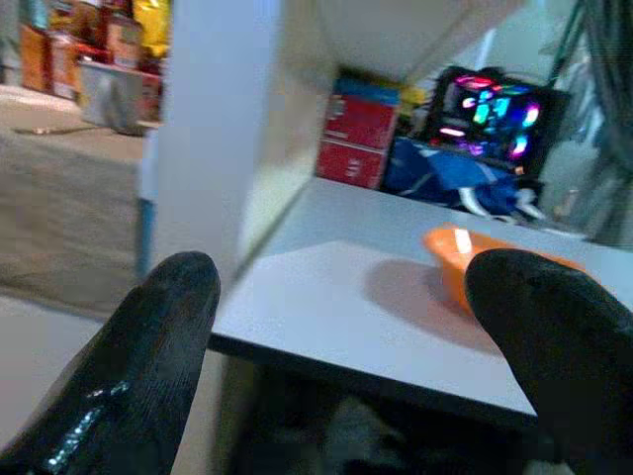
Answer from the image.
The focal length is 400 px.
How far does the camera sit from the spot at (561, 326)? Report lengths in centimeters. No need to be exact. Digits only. 7
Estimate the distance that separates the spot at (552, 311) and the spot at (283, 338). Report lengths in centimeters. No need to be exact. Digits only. 25
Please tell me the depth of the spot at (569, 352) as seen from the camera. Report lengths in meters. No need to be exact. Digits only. 0.07
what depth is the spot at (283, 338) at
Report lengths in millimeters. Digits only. 302
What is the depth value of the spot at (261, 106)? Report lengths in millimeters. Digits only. 369
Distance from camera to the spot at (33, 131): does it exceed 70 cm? no
